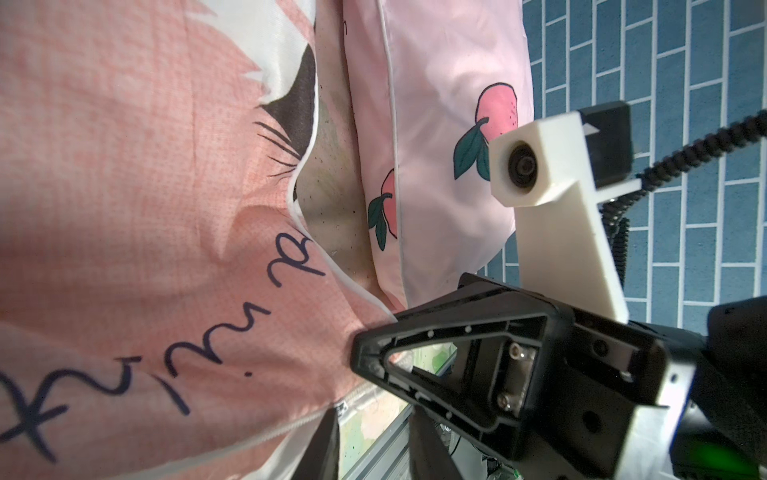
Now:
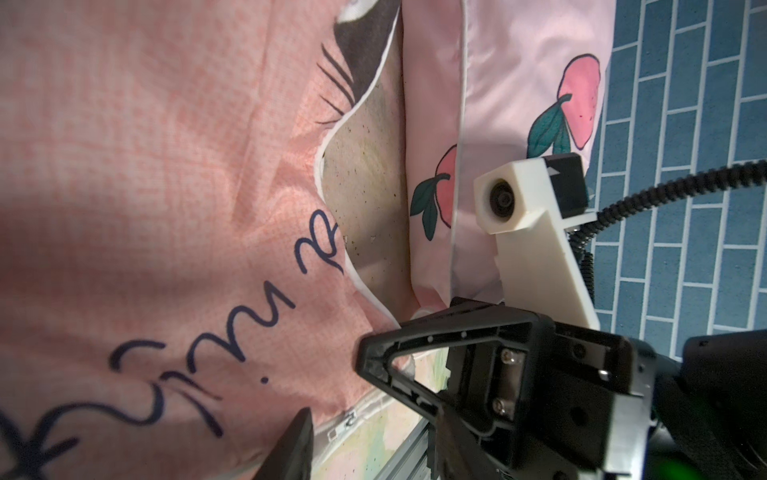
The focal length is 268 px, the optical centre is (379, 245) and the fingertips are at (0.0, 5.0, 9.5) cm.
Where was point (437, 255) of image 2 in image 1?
[390, 263]
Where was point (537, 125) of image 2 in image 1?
[460, 146]
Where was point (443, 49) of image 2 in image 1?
[376, 89]
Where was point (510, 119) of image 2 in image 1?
[435, 144]
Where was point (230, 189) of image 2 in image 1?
[192, 239]
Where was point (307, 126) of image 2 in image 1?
[262, 180]
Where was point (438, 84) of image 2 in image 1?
[376, 118]
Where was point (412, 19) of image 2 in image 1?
[352, 62]
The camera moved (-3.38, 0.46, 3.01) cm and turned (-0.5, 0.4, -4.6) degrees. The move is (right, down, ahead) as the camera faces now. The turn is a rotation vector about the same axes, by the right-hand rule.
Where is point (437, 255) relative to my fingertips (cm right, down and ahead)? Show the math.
Same point in image 1: (390, 263)
Lens distortion: small
Corrected for the turn = (390, 263) rotated by (0.5, -0.4, 4.6) degrees = (387, 261)
Disparity in x = 387 - 437 = -50 px
Pixels from centre = 387 - 379 = 8 px
Depth = (focal length · move right - pixels from centre · move ahead) / disparity = (268 · (-3.38) - 8 · 3.01) / (-50) = (-905.84 - 24.08) / (-50) = -929.92 / (-50) = 18.6 cm
Right of the camera = (x - centre x) · depth / focal length = (437 - 379) · 18.6 / 268 = 4.0 cm
Down from the camera = (y - centre y) · depth / focal length = (255 - 245) · 18.6 / 268 = 0.7 cm
From the fingertips = (right, down, depth) - fingertips = (4.0, 0.7, 18.6) - (0.0, 5.0, 9.5) = (4.0, -4.3, 9.1) cm
Would the fingertips close on that exact spot? no
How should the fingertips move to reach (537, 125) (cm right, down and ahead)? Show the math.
Same point in image 1: (460, 146)
Lens distortion: small
Corrected for the turn = (460, 146) rotated by (0.5, -0.4, 4.6) degrees = (466, 150)
Disparity in x = 466 - 537 = -71 px
Pixels from centre = 466 - 379 = 87 px
Depth = (focal length · move right - pixels from centre · move ahead) / disparity = (268 · (-3.38) - 87 · 3.01) / (-71) = (-905.84 - 261.87) / (-71) = -1167.71 / (-71) = 16.4 cm
Right of the camera ≈ 9.6 cm
Down from the camera ≈ -7.0 cm
From the fingertips = (right, down, depth) - fingertips = (9.6, -7.0, 16.4) - (0.0, 5.0, 9.5) = (9.6, -12.0, 6.9) cm
Would the fingertips close on that exact spot? no
